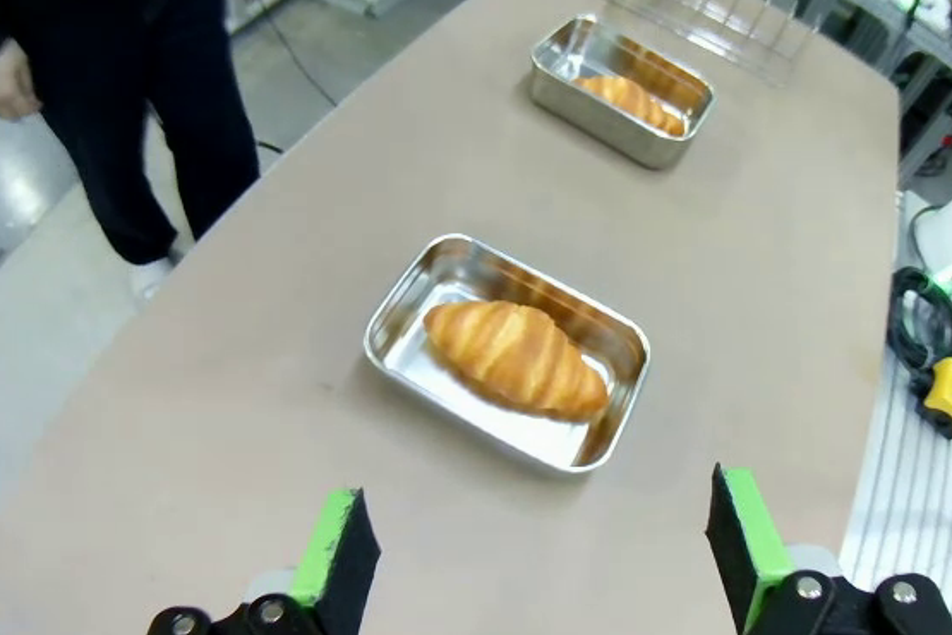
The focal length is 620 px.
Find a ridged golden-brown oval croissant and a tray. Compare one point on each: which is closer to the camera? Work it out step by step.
Ridged golden-brown oval croissant: pixel (513, 354), depth ≈ 43.5 cm
Tray: pixel (455, 268), depth ≈ 48.4 cm
Compare the depths: 43.5 < 48.4
Closer to the camera: ridged golden-brown oval croissant
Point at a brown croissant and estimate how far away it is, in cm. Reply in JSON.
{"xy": [620, 91], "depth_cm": 61.4}
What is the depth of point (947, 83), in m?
1.70
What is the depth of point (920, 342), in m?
0.75
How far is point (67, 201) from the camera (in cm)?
137.4
